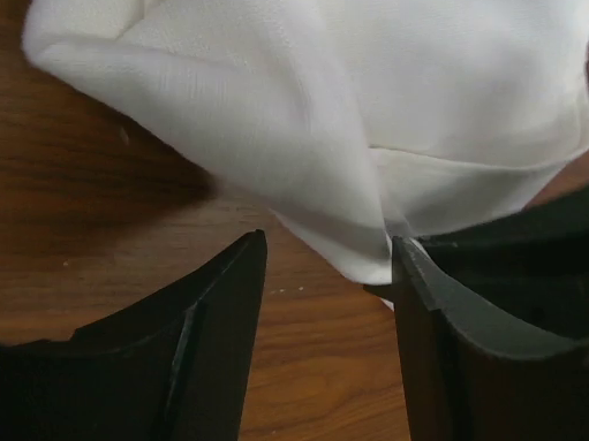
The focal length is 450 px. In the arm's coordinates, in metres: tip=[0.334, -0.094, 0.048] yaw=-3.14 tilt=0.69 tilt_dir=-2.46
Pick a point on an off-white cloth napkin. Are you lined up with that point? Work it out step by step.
Off-white cloth napkin: at (363, 56)
Where the gripper would land, going straight down: (307, 226)
Offset right in the image ~ 0.039 m
Offset up in the image ~ 0.052 m
Image right, in the arm's axes = (cos(yaw), sin(yaw)) = (cos(-3.14), sin(-3.14)) = (-1.000, -0.002)
Image up, in the arm's axes = (-sin(yaw), cos(yaw)) = (0.002, -1.000)
Move = offset right * image right + offset up * image up = 0.039 * (-1.000, -0.002) + 0.052 * (0.002, -1.000) = (-0.039, -0.052) m
New position = tip + move = (0.334, -0.094) + (-0.039, -0.052) = (0.295, -0.146) m
Length of the move = sqrt((-0.039)**2 + (-0.052)**2) = 0.065 m
Lined up (within 0.02 m)? 0.065 >= 0.02, so no
